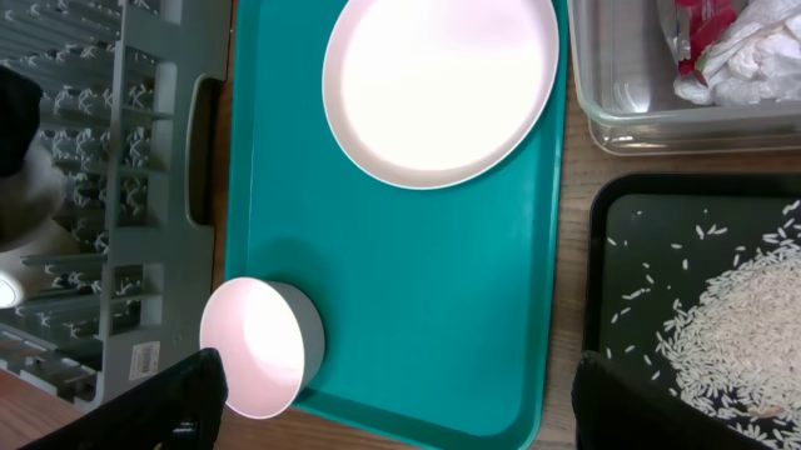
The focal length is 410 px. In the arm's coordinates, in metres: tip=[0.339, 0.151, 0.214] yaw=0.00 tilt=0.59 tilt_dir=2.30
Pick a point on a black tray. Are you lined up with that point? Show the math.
Black tray: at (603, 250)
Where the gripper would land: (520, 270)
Offset right in the image ≈ 0.054 m
Offset up in the image ≈ 0.017 m
Image right, in the arm's axes = (cos(yaw), sin(yaw)) = (cos(0.00), sin(0.00)) = (1.000, 0.000)
Image up, in the arm's axes = (-sin(yaw), cos(yaw)) = (0.000, 1.000)
Move = offset right · image right + offset up · image up = 0.054 · (1.000, 0.000) + 0.017 · (0.000, 1.000) = (0.054, 0.017) m
Goal = tip + move = (0.339, 0.151) + (0.054, 0.017) = (0.393, 0.168) m
Distance to move = √(0.054² + 0.017²) = 0.057 m
Lined up (within 0.02 m)? 0.057 ≥ 0.02, so no
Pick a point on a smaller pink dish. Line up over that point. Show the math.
Smaller pink dish: at (257, 348)
Where the gripper would land: (520, 270)
Offset right in the image ≈ -0.241 m
Offset up in the image ≈ -0.087 m
Image right, in the arm's axes = (cos(yaw), sin(yaw)) = (cos(0.00), sin(0.00)) = (1.000, 0.000)
Image up, in the arm's axes = (-sin(yaw), cos(yaw)) = (0.000, 1.000)
Move = offset right · image right + offset up · image up = -0.241 · (1.000, 0.000) + (-0.087) · (0.000, 1.000) = (-0.241, -0.087) m
Goal = tip + move = (0.339, 0.151) + (-0.241, -0.087) = (0.098, 0.064) m
Distance to move = √((-0.241)² + (-0.087)²) = 0.256 m
Lined up already (within 0.02 m)? 0.256 ≥ 0.02, so no
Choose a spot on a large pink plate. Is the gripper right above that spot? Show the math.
Large pink plate: at (439, 86)
Where the gripper would land: (520, 270)
Offset right in the image ≈ -0.061 m
Offset up in the image ≈ 0.141 m
Image right, in the arm's axes = (cos(yaw), sin(yaw)) = (cos(0.00), sin(0.00)) = (1.000, 0.000)
Image up, in the arm's axes = (-sin(yaw), cos(yaw)) = (0.000, 1.000)
Move = offset right · image right + offset up · image up = -0.061 · (1.000, 0.000) + 0.141 · (0.000, 1.000) = (-0.061, 0.141) m
Goal = tip + move = (0.339, 0.151) + (-0.061, 0.141) = (0.278, 0.292) m
Distance to move = √((-0.061)² + 0.141²) = 0.154 m
Lined up (within 0.02 m)? 0.154 ≥ 0.02, so no
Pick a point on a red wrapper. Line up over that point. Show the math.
Red wrapper: at (697, 23)
Where the gripper would land: (520, 270)
Offset right in the image ≈ 0.093 m
Offset up in the image ≈ 0.135 m
Image right, in the arm's axes = (cos(yaw), sin(yaw)) = (cos(0.00), sin(0.00)) = (1.000, 0.000)
Image up, in the arm's axes = (-sin(yaw), cos(yaw)) = (0.000, 1.000)
Move = offset right · image right + offset up · image up = 0.093 · (1.000, 0.000) + 0.135 · (0.000, 1.000) = (0.093, 0.135) m
Goal = tip + move = (0.339, 0.151) + (0.093, 0.135) = (0.432, 0.286) m
Distance to move = √(0.093² + 0.135²) = 0.164 m
Lined up already (within 0.02 m)? 0.164 ≥ 0.02, so no
